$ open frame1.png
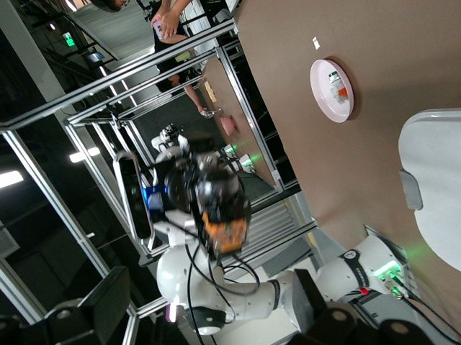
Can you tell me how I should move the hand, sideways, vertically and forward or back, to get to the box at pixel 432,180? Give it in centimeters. right: 27.6, then up: 2.8, then forward: 20.2
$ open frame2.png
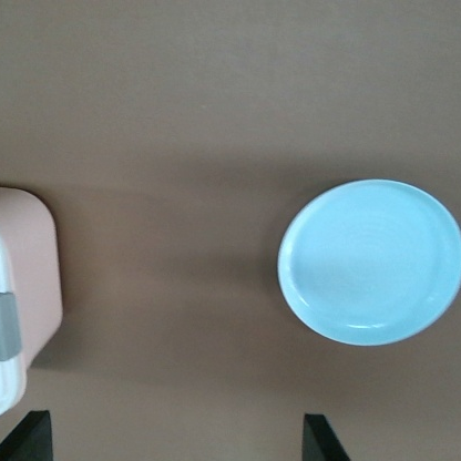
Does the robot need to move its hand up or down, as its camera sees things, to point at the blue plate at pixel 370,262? up
